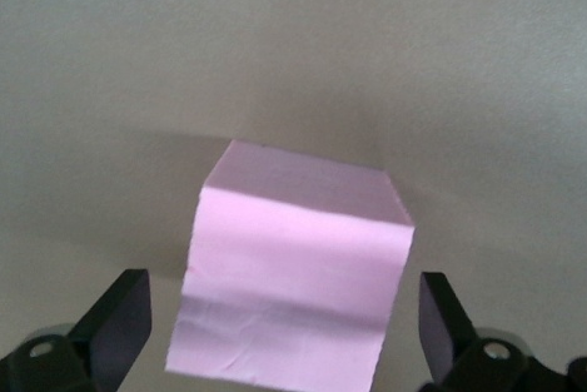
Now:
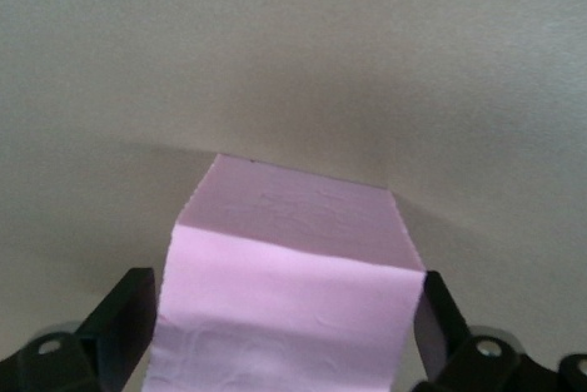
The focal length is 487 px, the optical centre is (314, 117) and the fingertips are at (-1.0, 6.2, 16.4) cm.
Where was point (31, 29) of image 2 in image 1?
[69, 30]
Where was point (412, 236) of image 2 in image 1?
[404, 204]
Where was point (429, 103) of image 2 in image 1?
[419, 92]
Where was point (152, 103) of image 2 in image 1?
[174, 94]
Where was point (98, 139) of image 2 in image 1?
[126, 127]
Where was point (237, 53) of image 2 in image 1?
[250, 49]
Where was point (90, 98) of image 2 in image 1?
[119, 91]
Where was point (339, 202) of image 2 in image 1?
[341, 178]
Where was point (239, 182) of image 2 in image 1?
[253, 160]
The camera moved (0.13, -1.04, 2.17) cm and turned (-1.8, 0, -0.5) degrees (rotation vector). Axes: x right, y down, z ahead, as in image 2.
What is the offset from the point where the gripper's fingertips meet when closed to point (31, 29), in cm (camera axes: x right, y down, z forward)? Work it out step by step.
Same point in image 1: (69, 30)
Lens distortion: small
Corrected for the turn = (69, 30) rotated by (1.8, 0, 0.5) degrees = (68, 12)
Parallax in x = 68 - 31 = 37 px
Pixels from centre = 68 - 314 = -246 px
Depth = (focal length * move right - pixels from centre * move ahead) / parallax = (487 * 0.13 - (-246) * 2.17) / 37 = (63.31 - (-533.82)) / 37 = 597.13 / 37 = 16.1 cm
Right of the camera = (x - centre x) * depth / focal length = (31 - 314) * 16.1 / 487 = -9.4 cm
Down from the camera = (y - centre y) * depth / focal length = (29 - 117) * 16.1 / 487 = -2.9 cm
From the fingertips = (right, down, depth) - fingertips = (-9.4, -2.9, 16.1) - (-1.0, 6.2, 16.4) = (-8.4, -9.1, -0.3) cm
Between the fingers? no
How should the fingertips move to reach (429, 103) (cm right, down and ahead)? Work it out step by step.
Same point in image 1: (419, 92)
Lens distortion: small
Corrected for the turn = (419, 92) rotated by (1.8, 0, 0.5) degrees = (419, 78)
Parallax in y = 78 - 103 = -25 px
Pixels from centre = 78 - 117 = -39 px
Depth = (focal length * move down - pixels from centre * move ahead) / parallax = (487 * (-1.04) - (-39) * 2.17) / (-25) = (-506.48 - (-84.63)) / (-25) = -421.85 / (-25) = 16.9 cm
Right of the camera = (x - centre x) * depth / focal length = (429 - 314) * 16.9 / 487 = 4.0 cm
Down from the camera = (y - centre y) * depth / focal length = (103 - 117) * 16.9 / 487 = -0.5 cm
From the fingertips = (right, down, depth) - fingertips = (4.0, -0.5, 16.9) - (-1.0, 6.2, 16.4) = (5.0, -6.7, 0.5) cm
Between the fingers? no
